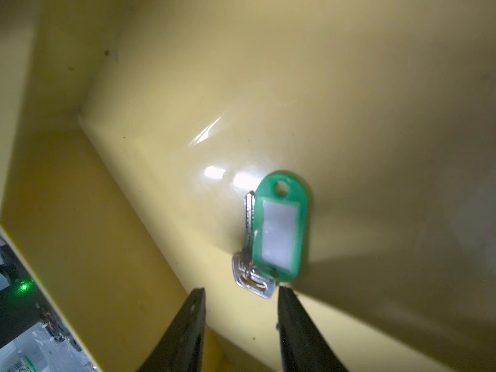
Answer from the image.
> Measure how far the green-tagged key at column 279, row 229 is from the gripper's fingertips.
Right now, the green-tagged key at column 279, row 229 is 3.7 cm from the gripper tips.
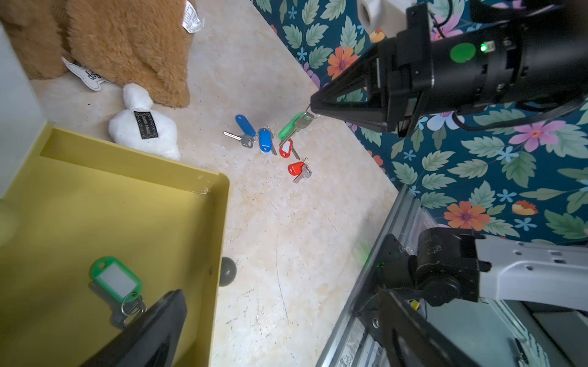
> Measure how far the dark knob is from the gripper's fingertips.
Right now, the dark knob is 14.2 cm from the gripper tips.
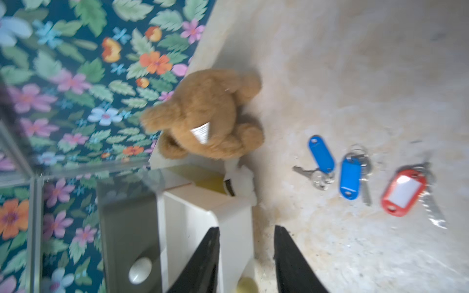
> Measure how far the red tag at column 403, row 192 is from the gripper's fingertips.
Right now, the red tag at column 403, row 192 is 17.5 cm from the gripper tips.
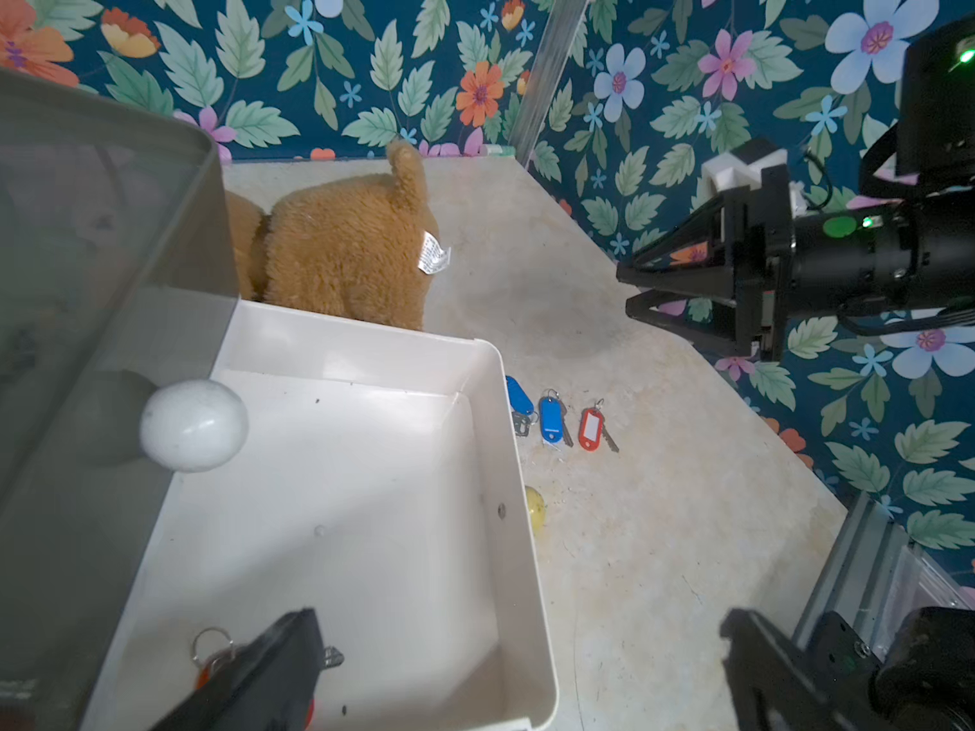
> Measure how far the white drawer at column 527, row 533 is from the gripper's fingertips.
Right now, the white drawer at column 527, row 533 is 13.5 cm from the gripper tips.
